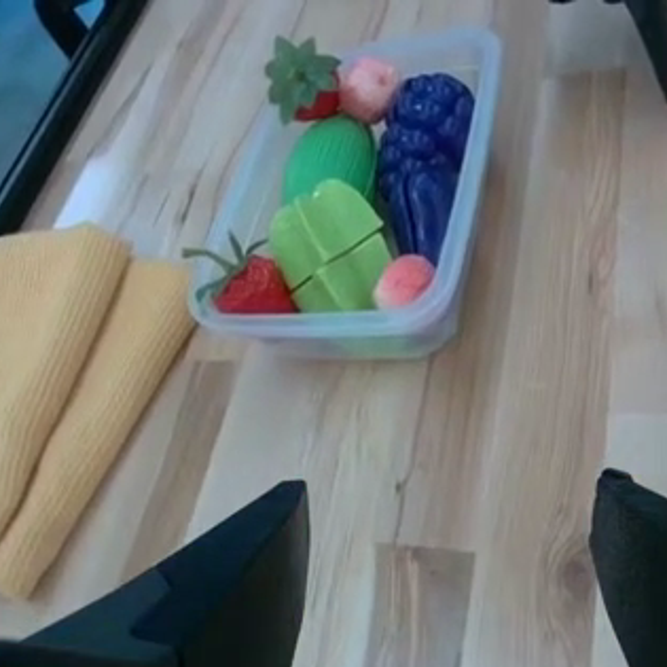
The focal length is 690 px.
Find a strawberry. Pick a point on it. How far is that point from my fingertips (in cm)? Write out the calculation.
Where the fingertips would meet: at (445, 508), depth ≈ 11.0 cm
Strawberry: at (250, 293), depth ≈ 28.3 cm
Forward = object depth - fingertip depth = 28.3 - 11.0 = 17.3 cm
Right of the fingertips ≈ -6.4 cm
Down from the fingertips ≈ -5.9 cm
Distance = sqrt(forward^2 + right^2 + down^2) = sqrt(17.3^2 + (-6.4)^2 + (-5.9)^2) = 19.4 cm
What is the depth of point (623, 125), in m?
0.333
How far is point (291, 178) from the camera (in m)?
0.327
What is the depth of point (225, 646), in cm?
6.8
